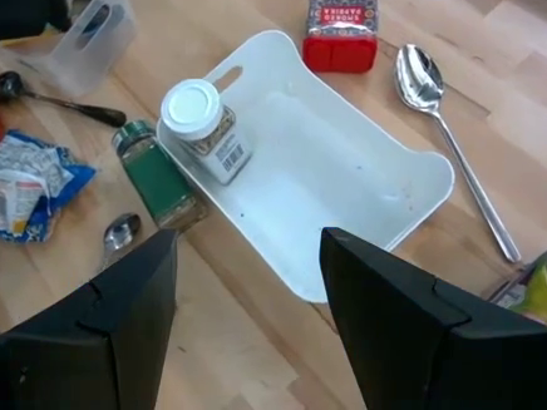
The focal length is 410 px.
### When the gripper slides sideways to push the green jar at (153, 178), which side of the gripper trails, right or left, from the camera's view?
right

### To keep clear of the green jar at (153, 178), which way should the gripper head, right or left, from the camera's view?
right

